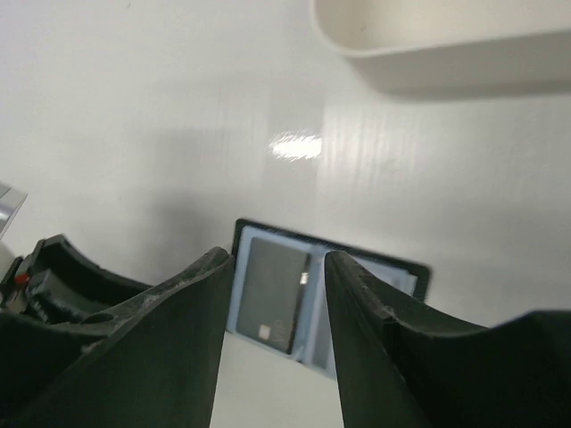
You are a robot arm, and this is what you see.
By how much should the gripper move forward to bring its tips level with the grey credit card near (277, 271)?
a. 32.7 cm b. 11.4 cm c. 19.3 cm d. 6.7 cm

d. 6.7 cm

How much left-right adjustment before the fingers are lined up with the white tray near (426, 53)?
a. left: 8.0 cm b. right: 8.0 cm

b. right: 8.0 cm

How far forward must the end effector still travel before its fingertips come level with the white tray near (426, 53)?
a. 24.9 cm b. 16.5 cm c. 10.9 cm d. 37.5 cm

c. 10.9 cm

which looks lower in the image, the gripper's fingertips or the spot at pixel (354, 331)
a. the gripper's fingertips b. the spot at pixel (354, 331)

b. the spot at pixel (354, 331)

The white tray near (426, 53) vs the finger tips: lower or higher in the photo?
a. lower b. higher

b. higher

